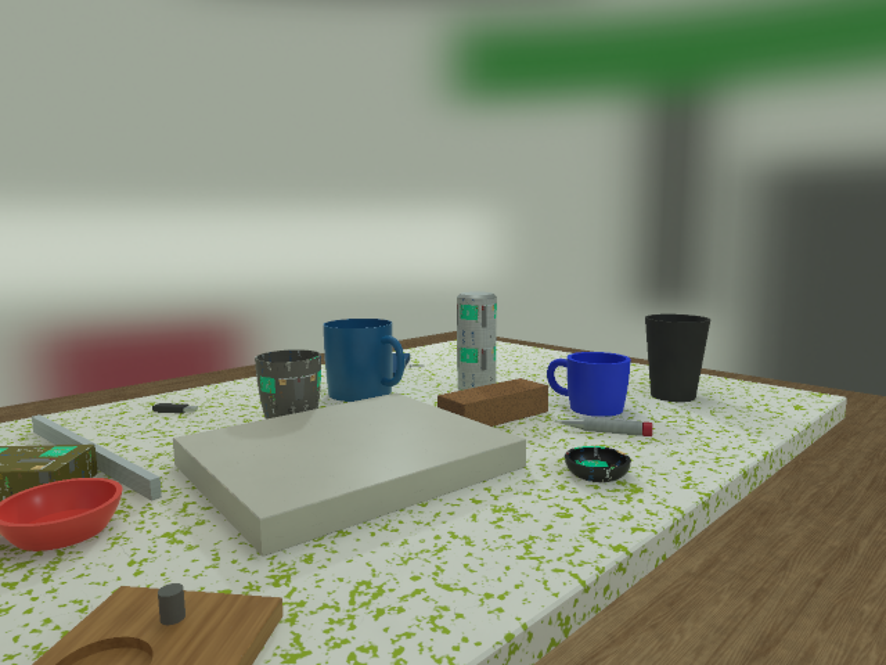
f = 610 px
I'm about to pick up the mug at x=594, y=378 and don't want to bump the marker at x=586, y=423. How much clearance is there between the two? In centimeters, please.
5 cm.

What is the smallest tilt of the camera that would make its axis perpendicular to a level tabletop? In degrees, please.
81°.

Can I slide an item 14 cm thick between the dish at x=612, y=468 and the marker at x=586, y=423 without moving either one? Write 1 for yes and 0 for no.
0

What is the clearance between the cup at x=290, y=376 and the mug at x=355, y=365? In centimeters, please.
7 cm.

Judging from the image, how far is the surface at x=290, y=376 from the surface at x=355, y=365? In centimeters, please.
14 cm.

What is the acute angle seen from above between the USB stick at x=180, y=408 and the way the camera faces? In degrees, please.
81°.

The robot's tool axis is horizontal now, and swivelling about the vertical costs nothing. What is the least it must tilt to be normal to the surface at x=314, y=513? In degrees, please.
0°.

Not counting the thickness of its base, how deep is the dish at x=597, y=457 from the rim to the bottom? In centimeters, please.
1 cm.

